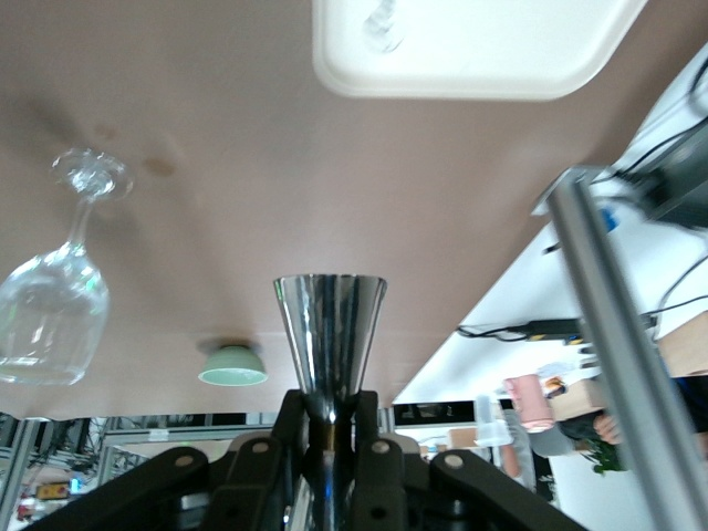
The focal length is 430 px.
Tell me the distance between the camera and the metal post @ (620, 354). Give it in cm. 37.3 cm
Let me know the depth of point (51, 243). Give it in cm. 51.6 cm
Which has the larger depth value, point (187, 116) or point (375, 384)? point (375, 384)
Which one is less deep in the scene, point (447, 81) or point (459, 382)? point (447, 81)
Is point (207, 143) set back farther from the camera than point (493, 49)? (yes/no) yes
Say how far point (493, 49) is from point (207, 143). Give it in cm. 25.4 cm
